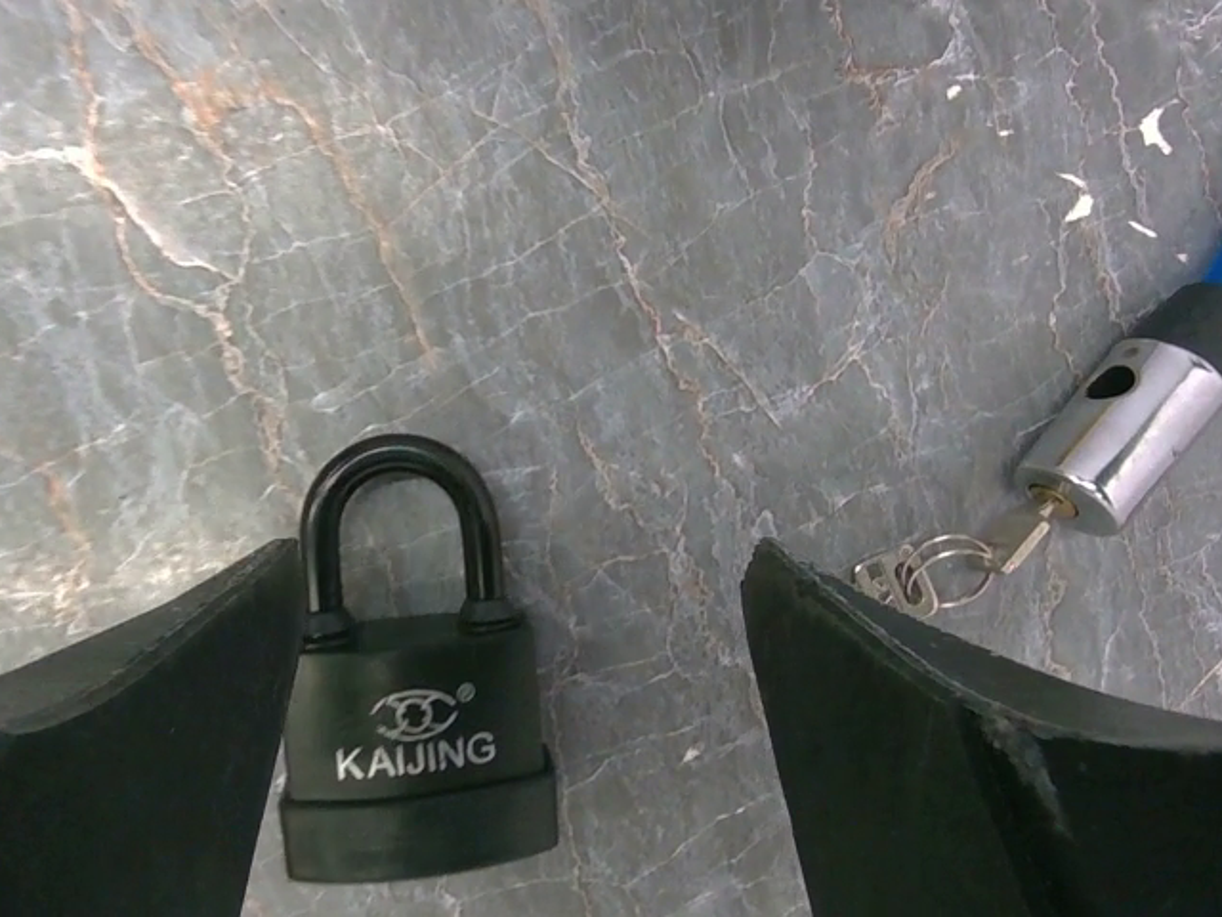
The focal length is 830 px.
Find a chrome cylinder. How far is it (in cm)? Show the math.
Pixel: (1152, 396)
Opposite edges: (1066, 500), (1188, 351)
Apparent size = √((1188 − 1066)² + (500 − 351)²) = 193 px
Actual size ≈ 4.2 cm
Distance from the camera = focal length × actual size / apparent size = 830 × 4.2 / 193 = 18.1 cm
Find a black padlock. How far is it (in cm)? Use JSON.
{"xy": [421, 788], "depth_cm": 16.4}
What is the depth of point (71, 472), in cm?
17.4
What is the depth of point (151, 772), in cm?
9.0
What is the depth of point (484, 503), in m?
0.17
